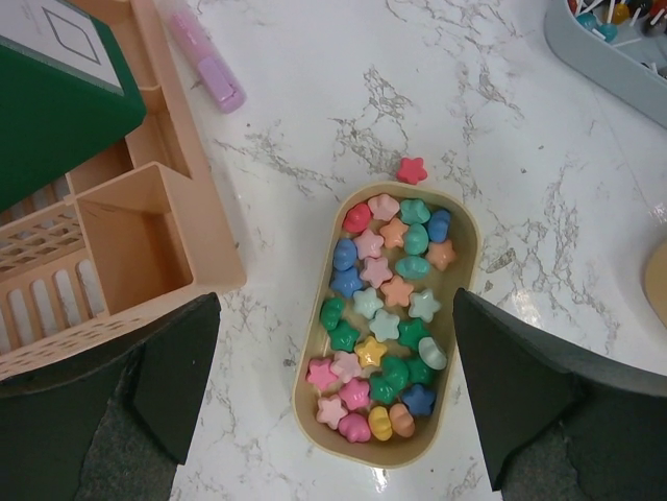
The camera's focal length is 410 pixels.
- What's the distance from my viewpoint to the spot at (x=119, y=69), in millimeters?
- 236 mm.
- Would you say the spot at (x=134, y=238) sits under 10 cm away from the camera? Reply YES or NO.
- NO.
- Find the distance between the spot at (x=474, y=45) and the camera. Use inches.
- 12.8 in.
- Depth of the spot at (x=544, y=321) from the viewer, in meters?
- 0.303 m.
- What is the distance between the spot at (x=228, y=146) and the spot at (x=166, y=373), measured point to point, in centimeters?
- 27.5 cm.
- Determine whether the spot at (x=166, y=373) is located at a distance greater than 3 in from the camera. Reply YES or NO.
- YES.
